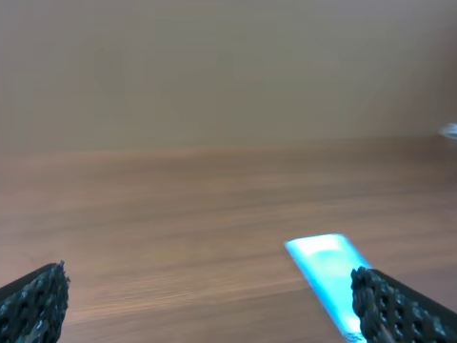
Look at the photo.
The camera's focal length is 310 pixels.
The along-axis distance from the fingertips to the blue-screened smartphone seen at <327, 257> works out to 0.209 m.
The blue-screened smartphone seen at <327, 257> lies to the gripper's right.
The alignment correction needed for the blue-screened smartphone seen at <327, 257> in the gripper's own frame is 0.129 m right and 0.176 m down.
